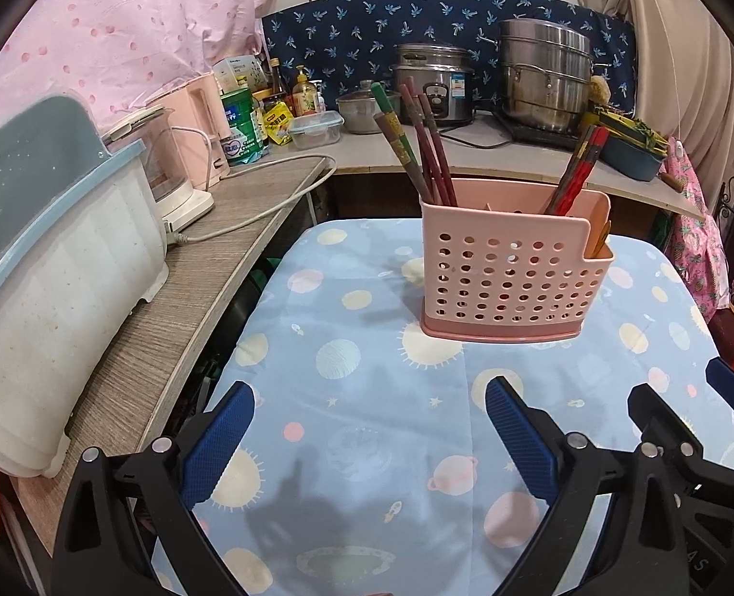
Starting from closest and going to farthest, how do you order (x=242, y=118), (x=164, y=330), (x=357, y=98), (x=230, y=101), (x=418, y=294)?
(x=164, y=330), (x=418, y=294), (x=230, y=101), (x=242, y=118), (x=357, y=98)

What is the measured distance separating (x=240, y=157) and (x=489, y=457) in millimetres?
798

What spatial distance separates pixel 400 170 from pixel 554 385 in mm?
481

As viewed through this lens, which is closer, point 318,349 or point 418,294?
point 318,349

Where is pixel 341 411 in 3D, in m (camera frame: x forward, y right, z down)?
(0.255, -0.023, 0.103)

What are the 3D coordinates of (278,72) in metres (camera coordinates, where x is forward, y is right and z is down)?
(0.768, -0.305, -0.774)

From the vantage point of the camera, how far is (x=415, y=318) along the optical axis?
32.0 centimetres

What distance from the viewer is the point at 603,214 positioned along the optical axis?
211 mm

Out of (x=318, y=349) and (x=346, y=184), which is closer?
(x=318, y=349)

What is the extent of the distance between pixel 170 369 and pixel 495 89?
1.253 m

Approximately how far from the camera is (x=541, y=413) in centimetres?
7.9

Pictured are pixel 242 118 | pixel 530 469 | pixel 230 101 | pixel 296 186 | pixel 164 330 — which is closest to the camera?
pixel 530 469

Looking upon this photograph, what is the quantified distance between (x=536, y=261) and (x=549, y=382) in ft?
0.397

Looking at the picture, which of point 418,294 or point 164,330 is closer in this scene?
point 164,330

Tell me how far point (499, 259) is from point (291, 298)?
0.822ft

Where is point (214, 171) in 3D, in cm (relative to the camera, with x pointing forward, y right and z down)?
(53.9, -33.2, -27.3)

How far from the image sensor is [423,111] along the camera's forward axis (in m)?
0.215

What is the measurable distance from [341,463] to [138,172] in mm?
359

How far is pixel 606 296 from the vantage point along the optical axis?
0.295 m

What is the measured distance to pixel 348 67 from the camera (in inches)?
34.57

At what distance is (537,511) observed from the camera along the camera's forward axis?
0.160 m

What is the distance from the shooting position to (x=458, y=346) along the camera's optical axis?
28.7 cm

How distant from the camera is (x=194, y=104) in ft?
1.367
